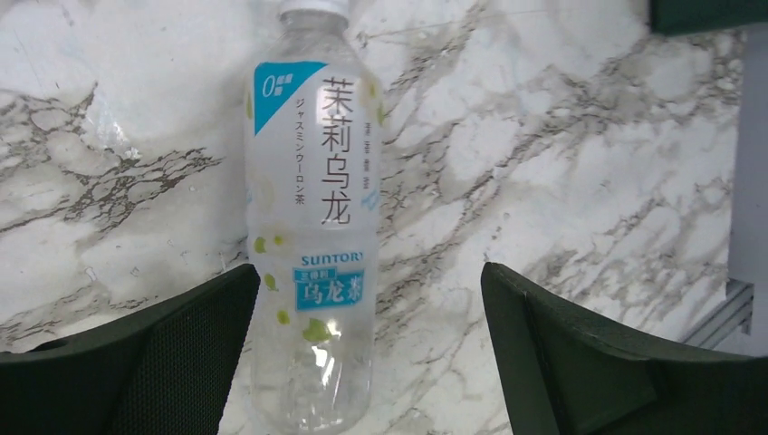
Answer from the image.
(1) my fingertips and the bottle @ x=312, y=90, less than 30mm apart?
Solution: No.
